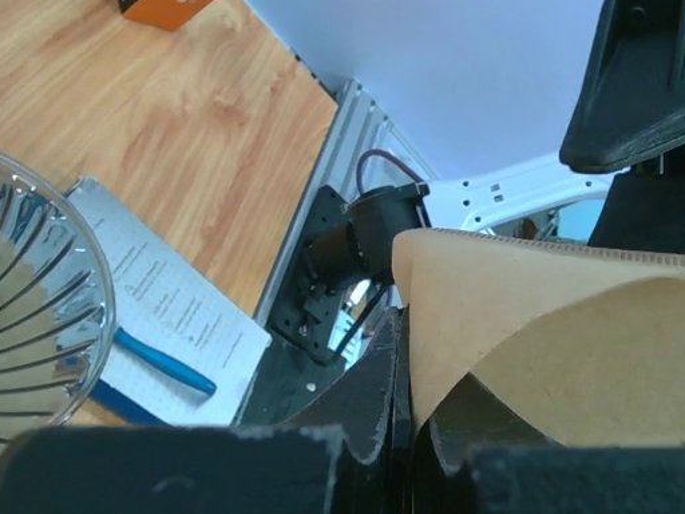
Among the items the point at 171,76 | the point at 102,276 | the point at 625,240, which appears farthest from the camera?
the point at 171,76

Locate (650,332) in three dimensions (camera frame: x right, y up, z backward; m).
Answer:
(0.066, -0.016, -0.117)

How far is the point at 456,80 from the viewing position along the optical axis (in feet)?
2.54

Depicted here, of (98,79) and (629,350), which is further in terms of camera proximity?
(98,79)

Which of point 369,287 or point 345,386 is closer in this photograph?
point 345,386

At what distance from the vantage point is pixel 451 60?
0.76 meters

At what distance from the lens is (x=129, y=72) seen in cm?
52.5

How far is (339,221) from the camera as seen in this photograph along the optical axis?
66.1 cm

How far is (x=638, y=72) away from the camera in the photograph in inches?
5.95

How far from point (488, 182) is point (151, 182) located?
0.29 m

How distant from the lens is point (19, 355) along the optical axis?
231mm

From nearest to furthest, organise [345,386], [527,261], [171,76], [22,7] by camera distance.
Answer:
[345,386] → [527,261] → [22,7] → [171,76]

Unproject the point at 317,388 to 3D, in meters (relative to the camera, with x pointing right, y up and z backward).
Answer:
(-0.022, -0.125, -0.560)

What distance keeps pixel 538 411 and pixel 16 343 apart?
19.9 centimetres

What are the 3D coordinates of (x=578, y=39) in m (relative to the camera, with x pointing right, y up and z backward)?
(0.298, 0.275, -0.694)

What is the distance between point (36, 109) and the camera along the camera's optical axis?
45.3cm

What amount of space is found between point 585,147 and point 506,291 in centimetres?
4.9

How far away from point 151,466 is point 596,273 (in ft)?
0.32

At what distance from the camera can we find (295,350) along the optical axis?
55.9 cm

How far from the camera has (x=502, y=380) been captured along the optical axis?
0.12 m

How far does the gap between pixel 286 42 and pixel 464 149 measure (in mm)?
296

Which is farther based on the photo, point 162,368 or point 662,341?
point 162,368

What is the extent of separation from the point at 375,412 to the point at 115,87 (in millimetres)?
497
